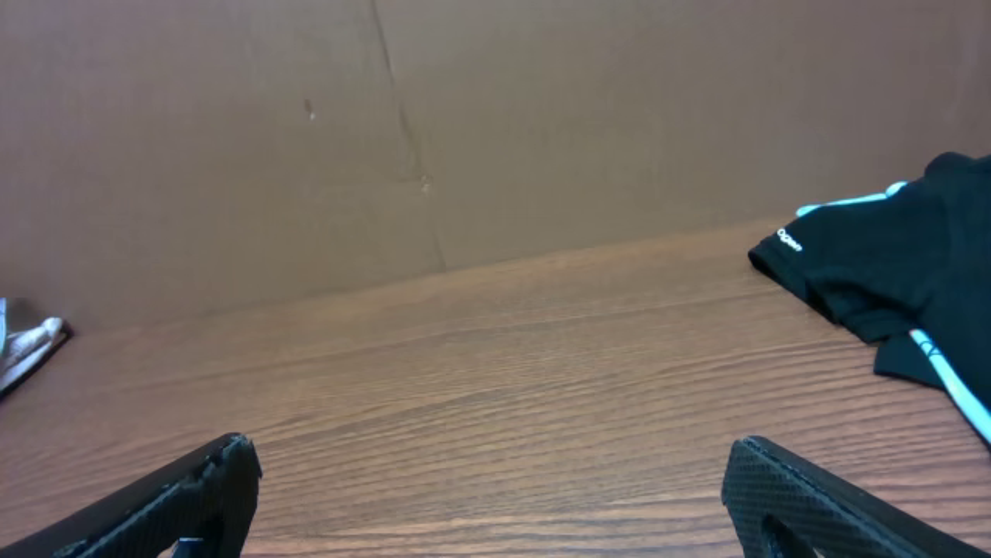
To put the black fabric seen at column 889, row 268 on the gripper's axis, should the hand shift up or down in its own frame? down
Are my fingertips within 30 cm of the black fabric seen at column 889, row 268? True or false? false
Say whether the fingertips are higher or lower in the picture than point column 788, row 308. lower
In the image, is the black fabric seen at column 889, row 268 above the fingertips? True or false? true
